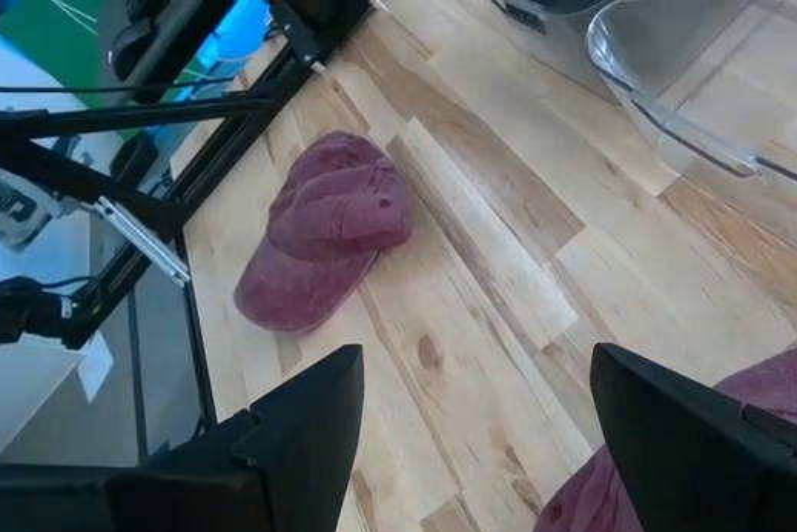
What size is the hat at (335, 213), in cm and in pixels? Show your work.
Actual size ≈ 20.3 cm
Endpoints: (239, 310), (389, 160)
Size in the image = sqrt((389 - 239)^2 + (310 - 160)^2) = 212 px
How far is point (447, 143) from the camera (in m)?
0.46
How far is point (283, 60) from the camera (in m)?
0.67
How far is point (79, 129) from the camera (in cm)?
58.0
